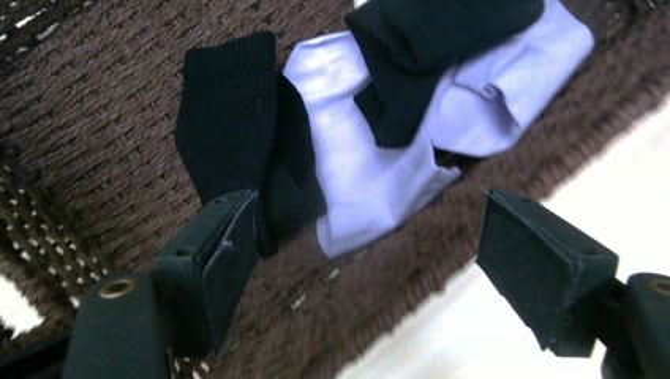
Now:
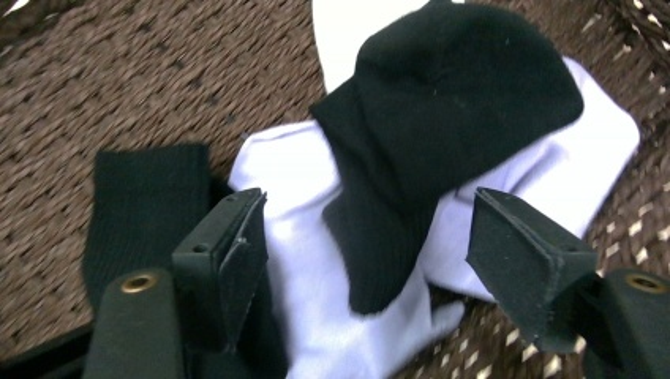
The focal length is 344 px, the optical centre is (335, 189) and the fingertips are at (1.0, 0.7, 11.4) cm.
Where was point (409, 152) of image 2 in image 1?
[421, 33]
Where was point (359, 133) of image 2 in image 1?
[383, 27]
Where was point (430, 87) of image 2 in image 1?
out of view
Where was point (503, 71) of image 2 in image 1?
out of view
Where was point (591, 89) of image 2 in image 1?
[560, 10]
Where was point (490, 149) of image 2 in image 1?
[479, 31]
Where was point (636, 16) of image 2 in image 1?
out of view
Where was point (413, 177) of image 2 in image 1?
[423, 50]
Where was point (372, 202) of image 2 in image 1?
[392, 77]
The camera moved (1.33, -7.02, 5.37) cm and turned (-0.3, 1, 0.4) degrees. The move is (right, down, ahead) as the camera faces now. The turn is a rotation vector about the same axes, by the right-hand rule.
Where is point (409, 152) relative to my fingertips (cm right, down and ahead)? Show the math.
Same point in image 1: (421, 33)
Lens distortion: small
With the camera's turn undone = (421, 33) rotated by (0.3, -1, -0.4) degrees = (414, 31)
Disparity in y = 31 − 152 = -121 px
Pixels from centre = 31 − 189 = -158 px
Depth = (focal length × move down − pixels from centre × move ahead) ÷ disparity = (344 × (-7.02) − (-158) × 5.37) ÷ (-121) = (-2414.88 − (-848.46)) ÷ (-121) = -1566.42 ÷ (-121) = 12.9 cm
Right of the camera = (x − centre x) × depth ÷ focal length = (409 − 335) × 12.9 ÷ 344 = 2.8 cm
Down from the camera = (y − centre y) × depth ÷ focal length = (152 − 189) × 12.9 ÷ 344 = -1.4 cm
From the fingertips = (right, down, depth) − fingertips = (2.8, -1.4, 12.9) − (1.0, 0.7, 11.4) = (1.8, -2.1, 1.5) cm
Is that point where the fingertips would close? no
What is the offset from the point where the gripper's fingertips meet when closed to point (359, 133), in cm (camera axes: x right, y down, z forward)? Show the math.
Same point in image 1: (383, 27)
Lens distortion: small
With the camera's turn undone = (383, 27) rotated by (0.3, -1, -0.4) degrees = (376, 25)
Disparity in y = 25 − 133 = -108 px
Pixels from centre = 25 − 189 = -164 px
Depth = (focal length × move down − pixels from centre × move ahead) ÷ disparity = (344 × (-7.02) − (-164) × 5.37) ÷ (-108) = (-2414.88 − (-880.68)) ÷ (-108) = -1534.2 ÷ (-108) = 14.2 cm
Right of the camera = (x − centre x) × depth ÷ focal length = (359 − 335) × 14.2 ÷ 344 = 1.0 cm
Down from the camera = (y − centre y) × depth ÷ focal length = (133 − 189) × 14.2 ÷ 344 = -2.3 cm
From the fingertips = (right, down, depth) − fingertips = (1.0, -2.3, 14.2) − (1.0, 0.7, 11.4) = (0.0, -3.0, 2.8) cm
Is that point where the fingertips would close? no
